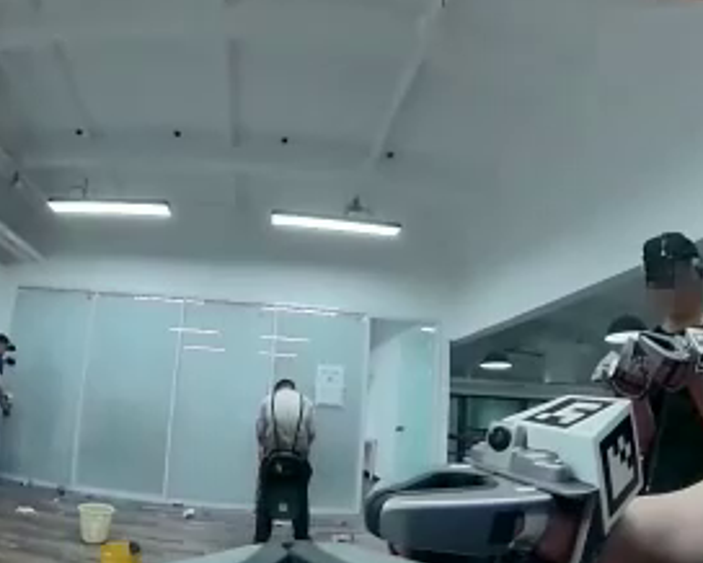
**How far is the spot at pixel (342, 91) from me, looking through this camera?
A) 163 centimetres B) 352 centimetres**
B

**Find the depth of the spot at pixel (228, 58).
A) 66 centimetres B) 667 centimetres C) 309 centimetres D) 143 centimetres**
C

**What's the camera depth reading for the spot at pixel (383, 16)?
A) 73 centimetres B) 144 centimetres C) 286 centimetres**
C

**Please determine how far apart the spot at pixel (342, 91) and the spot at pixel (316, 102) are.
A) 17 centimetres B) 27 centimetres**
B

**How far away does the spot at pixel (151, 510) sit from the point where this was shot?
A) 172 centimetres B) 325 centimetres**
B

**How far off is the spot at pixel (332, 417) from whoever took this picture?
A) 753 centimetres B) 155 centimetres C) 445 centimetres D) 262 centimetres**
C

